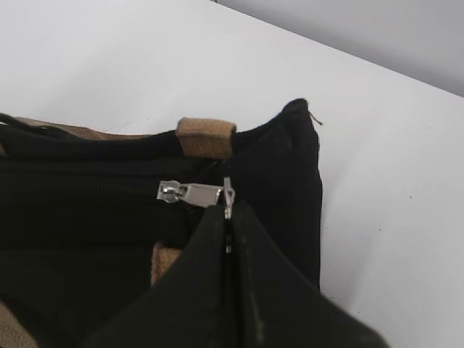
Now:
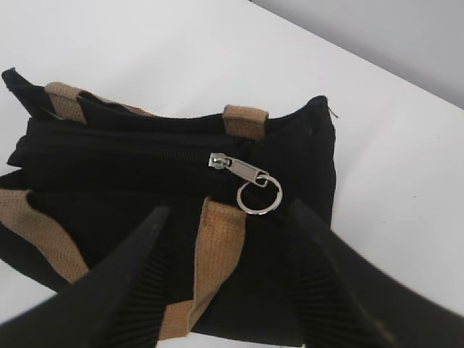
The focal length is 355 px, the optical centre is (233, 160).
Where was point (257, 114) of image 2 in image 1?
[221, 127]
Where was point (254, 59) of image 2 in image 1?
[226, 65]
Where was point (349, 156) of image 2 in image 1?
[340, 163]
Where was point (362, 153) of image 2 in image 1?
[353, 158]
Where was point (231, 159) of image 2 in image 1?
[187, 186]
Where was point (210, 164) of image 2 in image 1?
[159, 197]
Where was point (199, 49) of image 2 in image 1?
[166, 58]
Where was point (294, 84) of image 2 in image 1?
[272, 88]
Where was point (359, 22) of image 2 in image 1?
[337, 16]
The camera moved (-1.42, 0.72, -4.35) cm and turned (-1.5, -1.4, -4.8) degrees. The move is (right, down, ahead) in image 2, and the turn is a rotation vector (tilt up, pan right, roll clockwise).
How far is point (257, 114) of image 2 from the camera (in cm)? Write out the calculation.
In image 1: (221, 127)
Lens distortion: small
Corrected for the turn = (221, 127) rotated by (1.5, 1.4, 4.8) degrees = (233, 117)
Parallax in x = 233 - 257 = -24 px
Pixels from centre = 233 - 233 = 0 px
Depth = (focal length × move right - pixels from centre × move ahead) / parallax = (355 × (-1.42) - 0 × (-4.35)) / (-24) = (-504.1 - 0) / (-24) = -504.1 / (-24) = 21.0 cm
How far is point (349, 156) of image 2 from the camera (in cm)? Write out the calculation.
In image 1: (340, 163)
Lens distortion: small
Corrected for the turn = (340, 163) rotated by (1.5, 1.4, 4.8) degrees = (349, 163)
Parallax in y = 163 - 156 = 7 px, too small to triangulate
Depth by eye ≈ 37.4 cm
